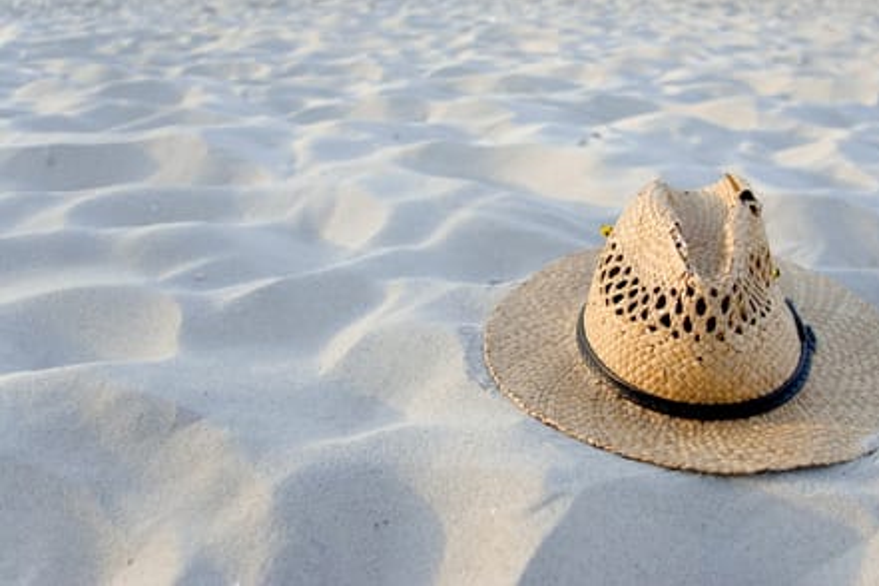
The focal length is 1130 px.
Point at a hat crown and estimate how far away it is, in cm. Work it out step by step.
Pixel: (692, 297)
Edge pixels: (658, 182), (722, 403)
Apparent span = √((722 - 658)² + (403 - 182)²) = 230 px
Real span ≈ 16.5 cm
Distance = focal length × real span / apparent span = 1130 × 16.5 / 230 = 81.1 cm
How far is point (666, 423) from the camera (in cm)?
80.7
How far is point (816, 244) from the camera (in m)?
1.16
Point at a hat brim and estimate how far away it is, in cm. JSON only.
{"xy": [764, 441], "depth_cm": 78.9}
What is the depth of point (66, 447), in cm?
79.3
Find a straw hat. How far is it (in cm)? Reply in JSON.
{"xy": [700, 343], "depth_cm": 78.2}
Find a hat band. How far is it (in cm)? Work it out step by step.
Pixel: (710, 407)
Edge pixels: (594, 371), (806, 381)
Apparent span = √((806 - 594)² + (381 - 371)²) = 212 px
Real span ≈ 15.1 cm
Distance = focal length × real span / apparent span = 1130 × 15.1 / 212 = 80.5 cm
